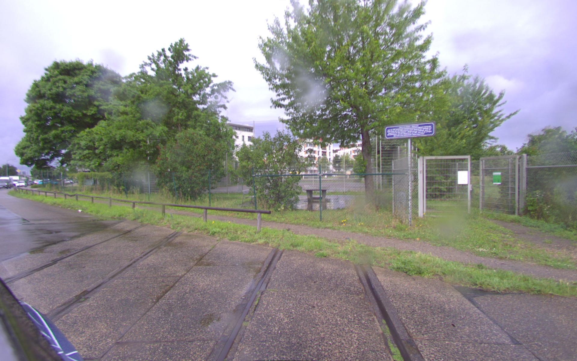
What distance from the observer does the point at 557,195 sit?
8127mm

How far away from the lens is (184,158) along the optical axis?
16800 millimetres

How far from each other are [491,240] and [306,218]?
598cm

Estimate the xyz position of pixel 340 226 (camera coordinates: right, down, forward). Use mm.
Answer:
(1651, 1353, 8771)

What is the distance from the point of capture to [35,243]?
7517 millimetres

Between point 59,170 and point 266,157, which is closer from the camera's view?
point 266,157

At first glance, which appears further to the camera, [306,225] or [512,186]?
[512,186]

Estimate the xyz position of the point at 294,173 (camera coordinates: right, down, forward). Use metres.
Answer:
(0.46, -0.27, 13.62)

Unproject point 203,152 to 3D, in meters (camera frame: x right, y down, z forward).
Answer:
(-4.44, -1.42, 16.58)

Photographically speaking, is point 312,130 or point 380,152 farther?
point 380,152

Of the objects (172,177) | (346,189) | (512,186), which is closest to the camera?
(512,186)

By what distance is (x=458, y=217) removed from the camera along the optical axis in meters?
11.3

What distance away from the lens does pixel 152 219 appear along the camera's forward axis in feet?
34.3

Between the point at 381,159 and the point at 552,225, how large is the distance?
2432cm

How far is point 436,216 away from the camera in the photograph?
36.1 ft

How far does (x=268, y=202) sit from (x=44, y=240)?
7.59 meters

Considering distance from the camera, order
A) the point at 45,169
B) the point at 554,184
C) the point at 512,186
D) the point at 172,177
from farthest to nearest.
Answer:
1. the point at 45,169
2. the point at 172,177
3. the point at 512,186
4. the point at 554,184

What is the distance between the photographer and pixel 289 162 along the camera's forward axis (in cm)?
1237

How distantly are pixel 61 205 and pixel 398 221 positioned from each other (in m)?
17.8

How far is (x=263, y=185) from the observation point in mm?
12280

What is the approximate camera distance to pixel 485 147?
16.8 m

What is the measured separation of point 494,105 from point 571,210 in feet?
61.8

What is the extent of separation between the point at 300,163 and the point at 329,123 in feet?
6.40
